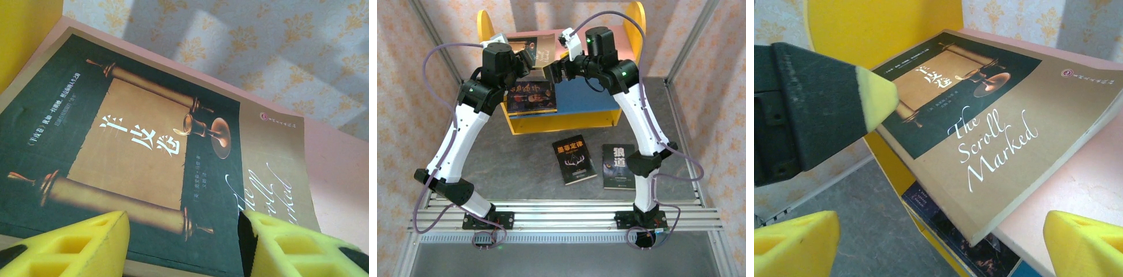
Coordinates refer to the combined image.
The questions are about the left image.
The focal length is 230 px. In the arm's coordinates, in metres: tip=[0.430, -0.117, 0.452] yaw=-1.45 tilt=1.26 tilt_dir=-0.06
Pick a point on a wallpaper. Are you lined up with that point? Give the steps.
Wallpaper: at (259, 46)
Going straight down, the gripper lands at: (153, 246)
Error right in the picture: about 0.164 m
Error up in the picture: about 0.366 m
Picture right, in the arm's axes = (cos(yaw), sin(yaw)) = (cos(-1.45), sin(-1.45)) = (0.121, -0.993)
Picture up, in the arm's axes = (-sin(yaw), cos(yaw)) = (0.993, 0.121)
Move = error right * picture right + error up * picture up = 0.164 * (0.121, -0.993) + 0.366 * (0.993, 0.121) = (0.383, -0.119) m
Goal = tip + move = (0.430, -0.117) + (0.383, -0.119) = (0.813, -0.236) m
Length of the move = sqrt(0.383^2 + (-0.119)^2) = 0.401 m
Lined up (within 0.02 m)? 0.401 >= 0.02, so no
